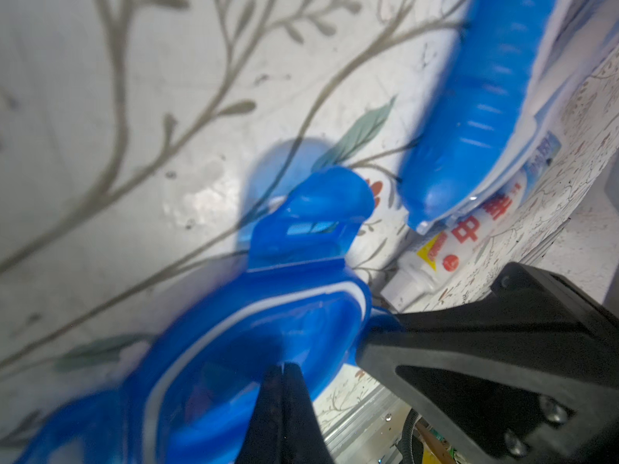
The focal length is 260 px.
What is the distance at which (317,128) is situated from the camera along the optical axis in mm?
61

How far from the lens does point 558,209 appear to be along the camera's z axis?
34.2 centimetres

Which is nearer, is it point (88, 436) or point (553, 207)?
point (88, 436)

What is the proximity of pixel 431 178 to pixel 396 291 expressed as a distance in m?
0.057

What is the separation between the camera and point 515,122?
80mm

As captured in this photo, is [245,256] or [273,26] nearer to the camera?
[273,26]

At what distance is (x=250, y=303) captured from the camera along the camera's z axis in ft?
0.218

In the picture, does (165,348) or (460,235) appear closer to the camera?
(165,348)

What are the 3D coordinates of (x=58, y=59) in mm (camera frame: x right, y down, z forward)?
(-36, -23, 34)

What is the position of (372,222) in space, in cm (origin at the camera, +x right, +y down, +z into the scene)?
(2.2, -0.3, 9.4)

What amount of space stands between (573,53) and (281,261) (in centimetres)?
12.0

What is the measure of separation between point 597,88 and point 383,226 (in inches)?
8.05

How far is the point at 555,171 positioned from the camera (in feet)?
0.783

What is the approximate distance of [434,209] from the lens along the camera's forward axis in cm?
8.9

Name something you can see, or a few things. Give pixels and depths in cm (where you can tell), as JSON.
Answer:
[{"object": "blue toothbrush", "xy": [498, 113], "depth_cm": 7.7}, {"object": "white toothpaste tube", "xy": [469, 225], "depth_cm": 12.3}, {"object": "lid", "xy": [249, 333]}]

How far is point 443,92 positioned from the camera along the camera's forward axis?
7.9 cm

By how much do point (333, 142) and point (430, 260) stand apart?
77 mm

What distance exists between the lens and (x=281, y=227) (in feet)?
0.225
